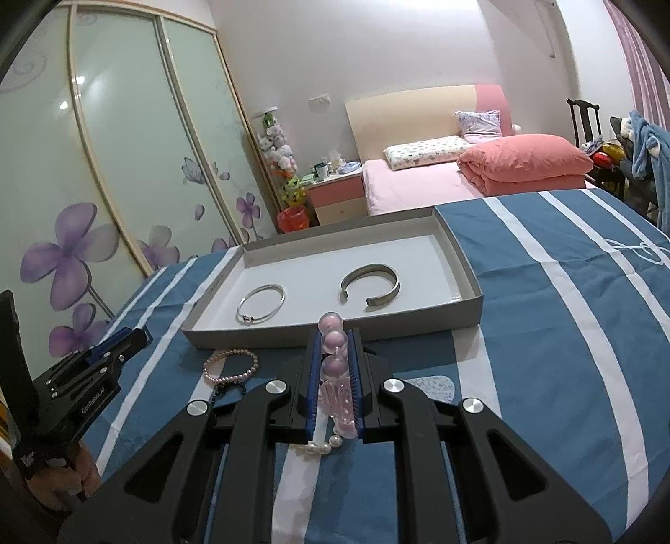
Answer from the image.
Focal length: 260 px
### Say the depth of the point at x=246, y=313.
32.1 centimetres

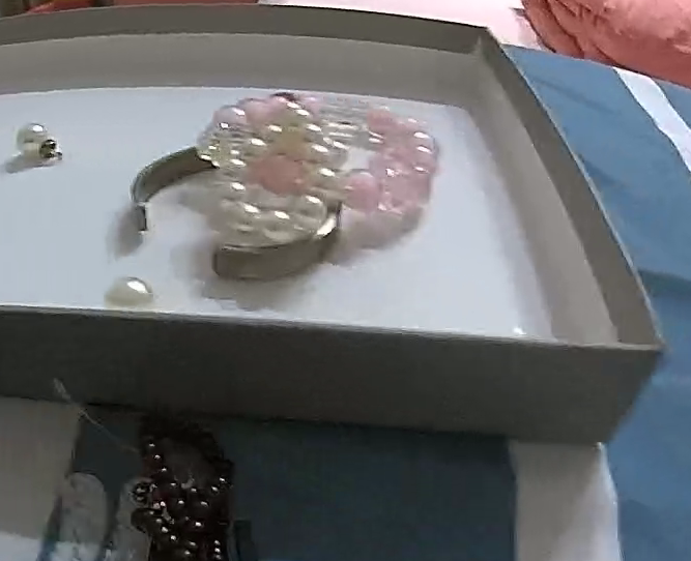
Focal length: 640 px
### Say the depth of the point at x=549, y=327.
18.0 centimetres

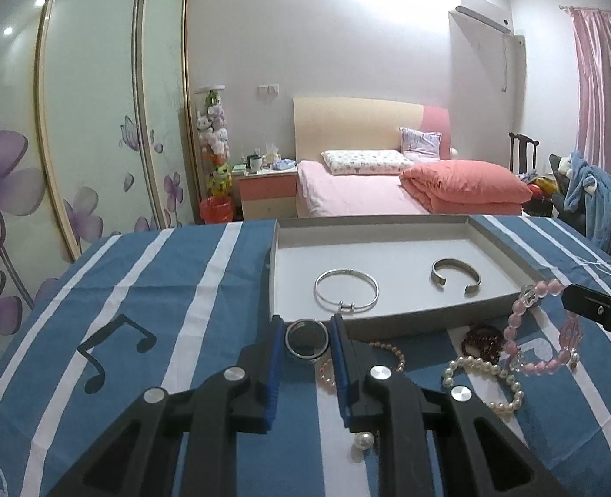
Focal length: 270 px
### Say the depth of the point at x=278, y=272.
32.2 centimetres

